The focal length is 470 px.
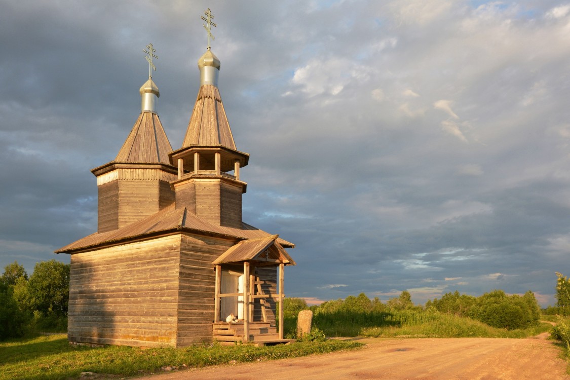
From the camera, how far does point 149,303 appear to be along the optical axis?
19.6 metres

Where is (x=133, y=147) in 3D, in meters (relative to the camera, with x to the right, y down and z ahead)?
(-8.61, -2.40, 26.55)

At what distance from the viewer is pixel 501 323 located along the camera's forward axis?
36.9 metres

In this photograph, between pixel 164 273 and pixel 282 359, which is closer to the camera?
pixel 282 359

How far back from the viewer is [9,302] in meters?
28.5

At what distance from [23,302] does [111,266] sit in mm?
23135

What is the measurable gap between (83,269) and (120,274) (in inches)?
139

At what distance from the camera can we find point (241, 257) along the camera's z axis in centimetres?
1866

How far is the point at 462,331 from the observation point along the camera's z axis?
95.7 feet

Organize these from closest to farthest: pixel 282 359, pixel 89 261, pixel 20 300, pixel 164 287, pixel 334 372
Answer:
pixel 334 372 → pixel 282 359 → pixel 164 287 → pixel 89 261 → pixel 20 300

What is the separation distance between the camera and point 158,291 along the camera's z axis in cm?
1936

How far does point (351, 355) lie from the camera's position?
1642cm

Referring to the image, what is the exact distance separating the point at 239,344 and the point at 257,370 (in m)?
5.74

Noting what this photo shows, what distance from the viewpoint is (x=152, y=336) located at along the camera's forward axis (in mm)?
19156

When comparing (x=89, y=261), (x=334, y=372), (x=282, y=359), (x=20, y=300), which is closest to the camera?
(x=334, y=372)

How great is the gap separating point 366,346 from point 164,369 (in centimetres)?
945

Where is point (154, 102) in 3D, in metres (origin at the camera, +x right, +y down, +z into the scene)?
(-8.38, -5.64, 29.95)

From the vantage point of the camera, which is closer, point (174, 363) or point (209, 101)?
point (174, 363)

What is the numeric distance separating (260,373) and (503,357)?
8368 millimetres

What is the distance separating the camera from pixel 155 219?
22969 mm

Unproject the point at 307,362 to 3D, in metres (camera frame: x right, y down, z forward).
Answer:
(0.70, 5.37, 14.58)

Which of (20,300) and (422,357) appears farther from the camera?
(20,300)

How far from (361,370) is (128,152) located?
61.9 ft
